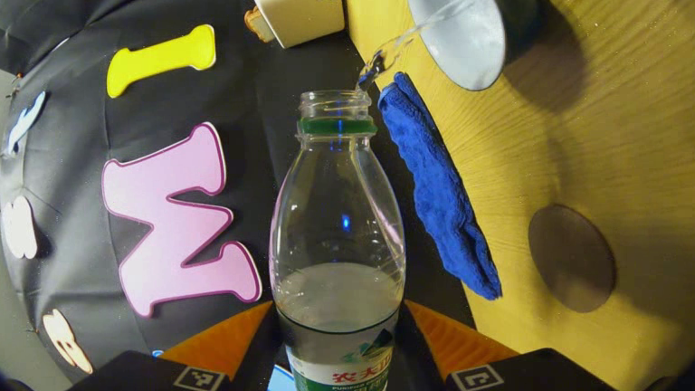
Is the spot at 318,57 or the spot at 501,231 the nearer one? Reply in plain English.
The spot at 501,231 is nearer the lens.

What distance is the spot at 566,104 from the camera at? Reply in plain English.
About 10.2 cm.

dist the spot at 189,272 to the spot at 87,199? Reply in plain English.
Straight line: 32.0 cm.

